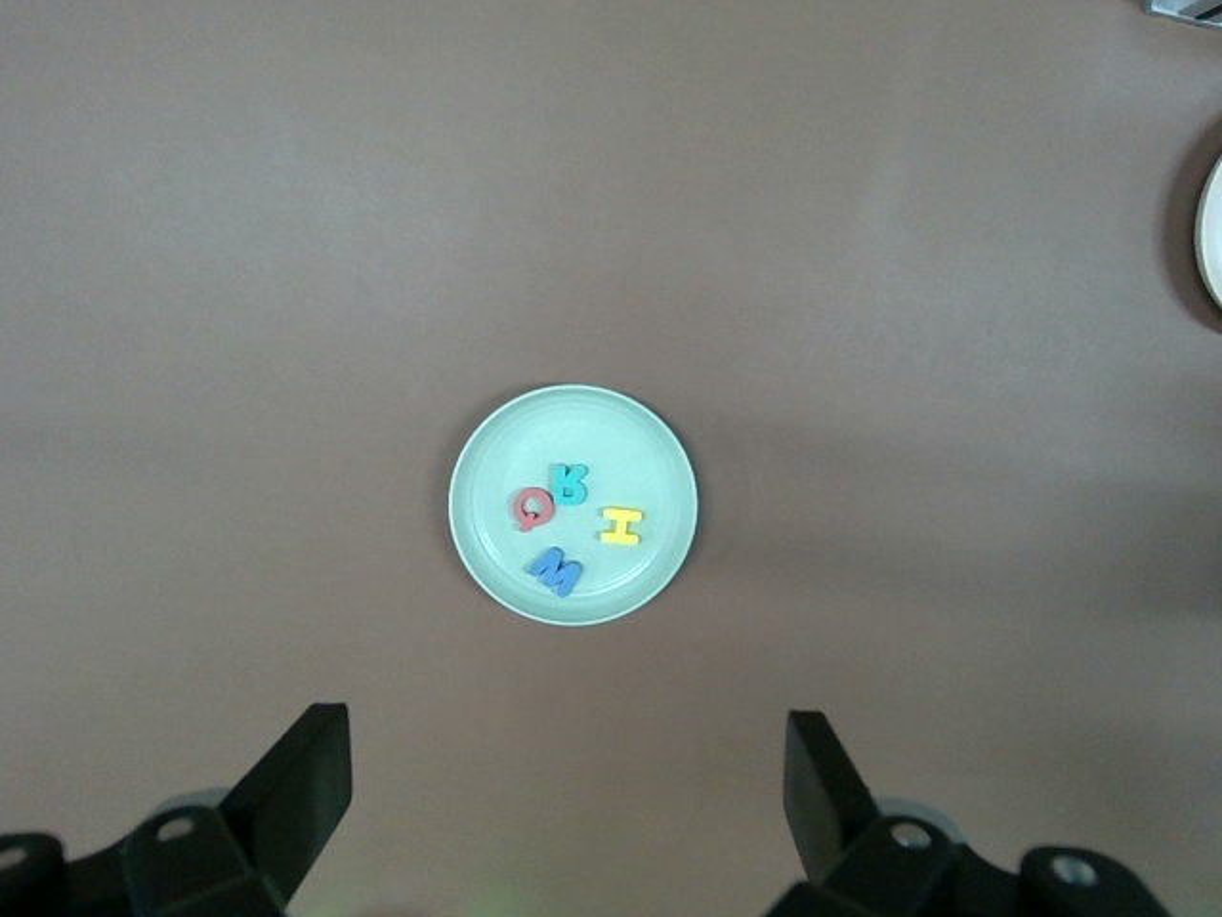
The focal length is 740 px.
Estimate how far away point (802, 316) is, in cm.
60.8
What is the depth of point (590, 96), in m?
0.565
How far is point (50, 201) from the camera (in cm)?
55.4
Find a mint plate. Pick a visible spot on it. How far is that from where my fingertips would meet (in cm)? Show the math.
Where the fingertips would meet: pixel (570, 746), depth ≈ 16.4 cm
Mint plate: pixel (573, 432), depth ≈ 60.8 cm
Ahead = object depth − fingertip depth = 60.8 − 16.4 = 44.4 cm
Right of the fingertips ≈ -2.5 cm
Down from the fingertips ≈ -9.0 cm
Total distance = √(ahead² + right² + down²) = √(44.4² + (-2.5)² + (-9.0)²) = 45.4 cm
